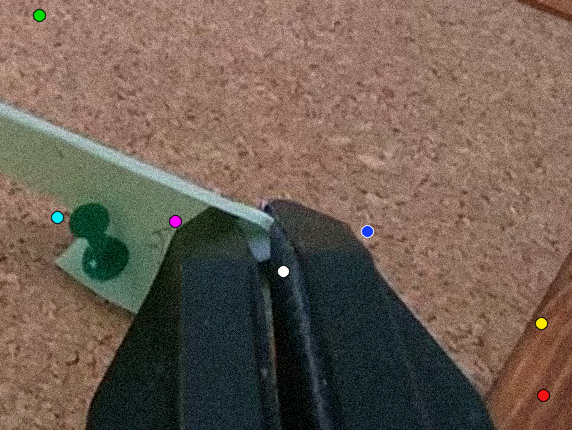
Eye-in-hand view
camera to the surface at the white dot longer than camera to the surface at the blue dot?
Nope.
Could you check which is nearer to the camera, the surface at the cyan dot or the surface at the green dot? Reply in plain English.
In the comparison between the surface at the cyan dot and the surface at the green dot, the closer to the camera is the surface at the cyan dot.
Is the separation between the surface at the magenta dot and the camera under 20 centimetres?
Yep.
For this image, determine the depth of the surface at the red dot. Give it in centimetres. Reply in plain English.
From the viewpoint of this photo, the surface at the red dot is 12.8 centimetres away.
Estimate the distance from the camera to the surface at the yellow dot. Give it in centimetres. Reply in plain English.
Measured from the camera, the surface at the yellow dot is 13.6 centimetres away.
